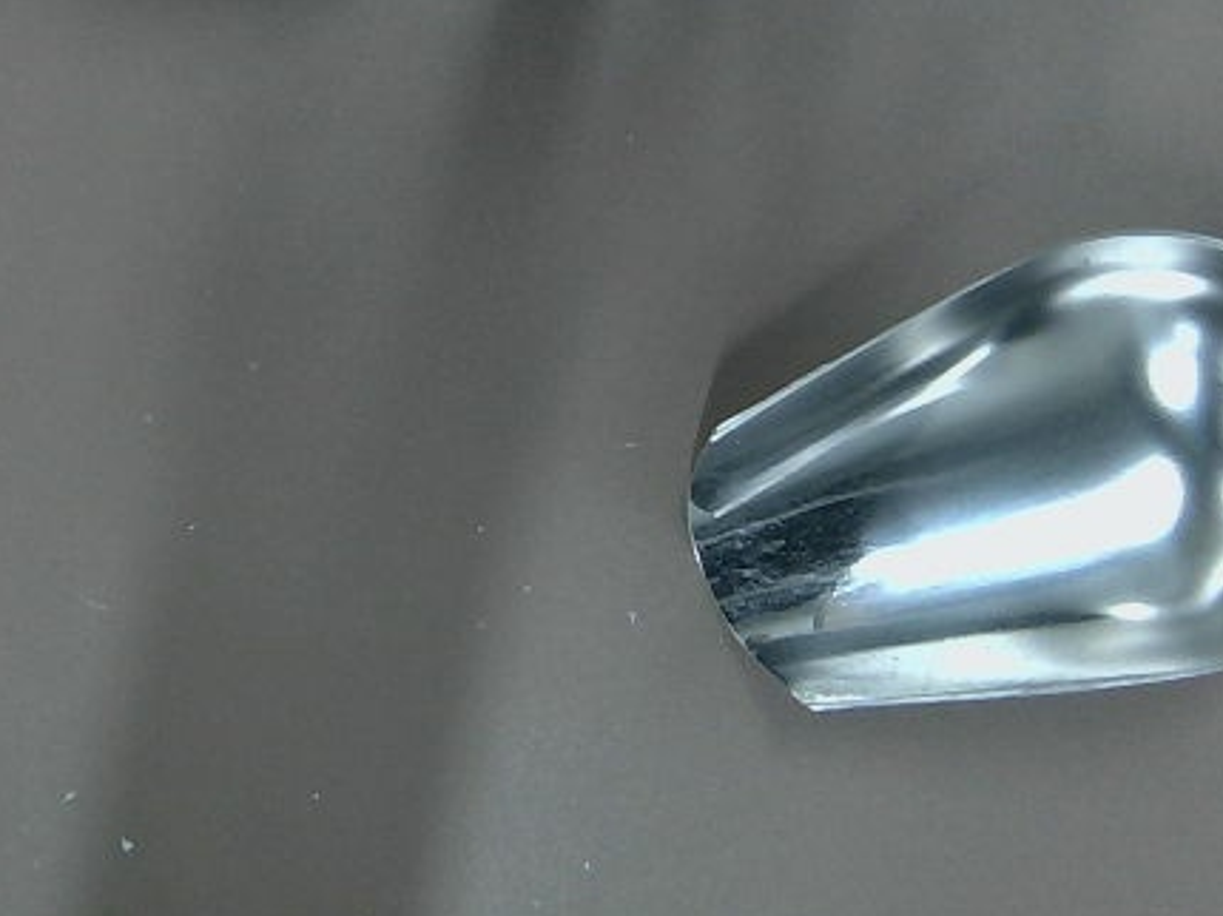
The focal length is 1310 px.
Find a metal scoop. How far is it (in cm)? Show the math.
Position in the image: (1087, 476)
Opposite edges: (1009, 272), (1062, 690)
Apparent size = √((1062 - 1009)² + (690 - 272)²) = 421 px
Actual size ≈ 9.8 cm
Depth = focal length × actual size / apparent size = 1310 × 9.8 / 421 = 30.5 cm
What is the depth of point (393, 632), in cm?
33.7
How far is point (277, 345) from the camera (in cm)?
34.2
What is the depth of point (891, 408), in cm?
31.1
